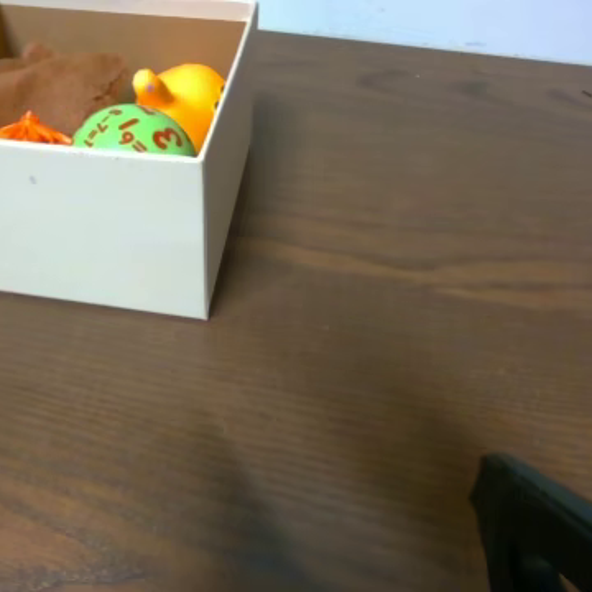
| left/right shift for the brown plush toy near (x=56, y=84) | 0.098 m to the left |
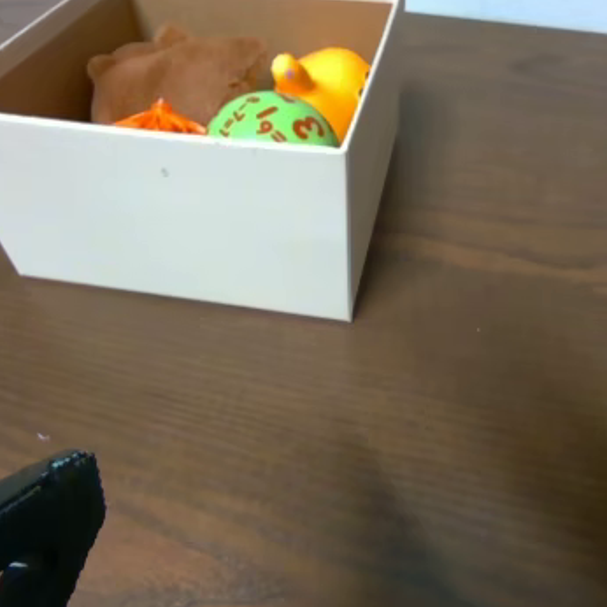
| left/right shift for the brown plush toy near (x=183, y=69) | 0.102 m to the left |
